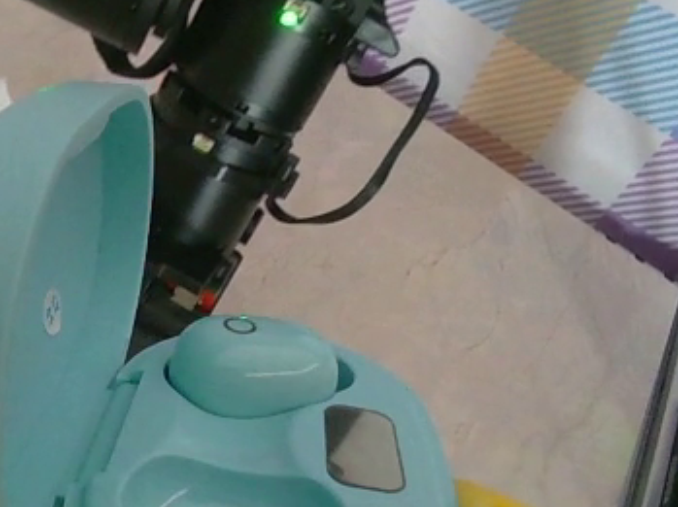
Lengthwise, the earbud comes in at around 0.8in.
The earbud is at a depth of 3.5in.
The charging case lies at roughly 3.1in from the camera.
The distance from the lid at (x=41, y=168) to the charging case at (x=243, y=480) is 1.5in.
